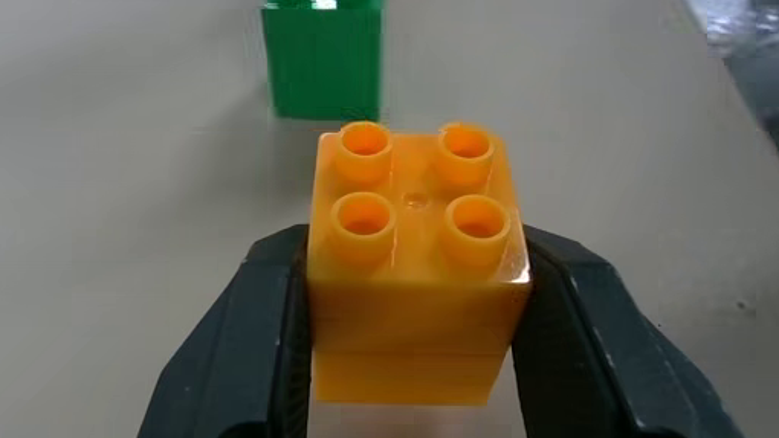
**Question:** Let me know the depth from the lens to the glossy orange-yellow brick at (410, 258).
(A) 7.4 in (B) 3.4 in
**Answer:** (B)

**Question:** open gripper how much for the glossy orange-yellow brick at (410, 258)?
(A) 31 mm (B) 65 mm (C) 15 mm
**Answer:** (A)

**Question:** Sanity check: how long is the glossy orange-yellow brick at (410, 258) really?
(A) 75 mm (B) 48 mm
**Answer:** (B)

